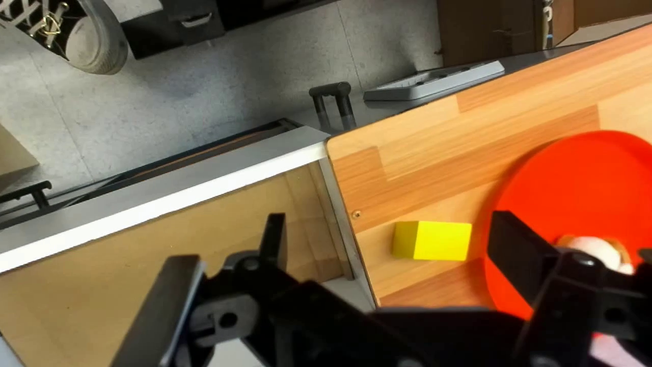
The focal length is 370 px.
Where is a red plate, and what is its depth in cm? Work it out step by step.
Pixel: (578, 191)
Endpoints: (570, 234), (599, 131)
Span in pixels = √((599 − 570)² + (234 − 131)²) = 107 px
True span ≈ 8.9 cm
Distance = focal length × true span ÷ span in pixels = 370 × 8.9 ÷ 107 = 30.8 cm
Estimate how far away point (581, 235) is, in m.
0.324
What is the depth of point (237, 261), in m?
0.114
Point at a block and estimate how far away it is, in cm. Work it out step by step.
Pixel: (426, 240)
Endpoints: (393, 239), (468, 242)
Span in pixels = √((468 − 393)² + (242 − 239)²) = 75 px
True span ≈ 5.7 cm
Distance = focal length × true span ÷ span in pixels = 370 × 5.7 ÷ 75 = 28.1 cm
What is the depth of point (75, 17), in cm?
46.6
